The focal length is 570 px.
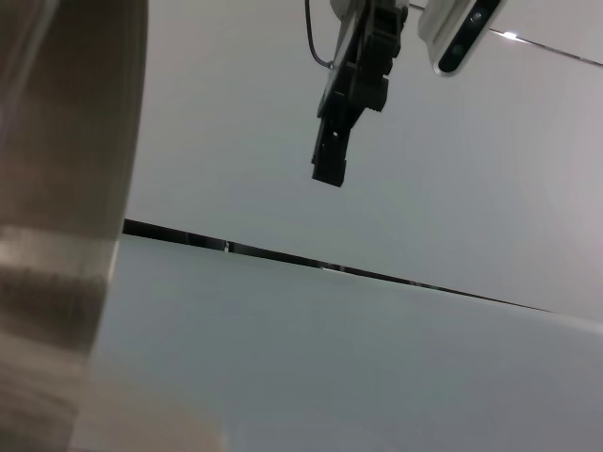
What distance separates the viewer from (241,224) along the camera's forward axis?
3.007 feet

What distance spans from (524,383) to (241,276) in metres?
0.453

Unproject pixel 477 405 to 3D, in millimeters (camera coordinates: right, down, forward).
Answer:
(229, 241, 778)

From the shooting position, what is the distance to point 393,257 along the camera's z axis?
970mm

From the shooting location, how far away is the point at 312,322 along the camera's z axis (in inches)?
33.03

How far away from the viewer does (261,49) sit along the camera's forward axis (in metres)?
0.778

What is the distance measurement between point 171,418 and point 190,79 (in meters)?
0.445

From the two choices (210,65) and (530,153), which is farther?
(530,153)

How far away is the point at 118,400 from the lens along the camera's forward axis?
626 mm

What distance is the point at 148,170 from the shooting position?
85.4cm

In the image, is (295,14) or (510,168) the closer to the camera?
(295,14)

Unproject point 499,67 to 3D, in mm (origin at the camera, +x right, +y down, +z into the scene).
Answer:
(273, -228, 817)

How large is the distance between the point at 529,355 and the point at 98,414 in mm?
656

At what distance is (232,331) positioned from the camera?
772 mm

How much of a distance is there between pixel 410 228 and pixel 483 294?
0.666ft

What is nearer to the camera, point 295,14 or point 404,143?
point 295,14

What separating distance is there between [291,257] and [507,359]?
0.377m

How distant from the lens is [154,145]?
834 mm

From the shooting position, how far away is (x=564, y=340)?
993 millimetres

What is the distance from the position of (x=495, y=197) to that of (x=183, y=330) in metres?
0.532

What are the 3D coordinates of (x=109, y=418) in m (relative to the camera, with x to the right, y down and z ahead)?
(-0.208, 0.201, 0.604)
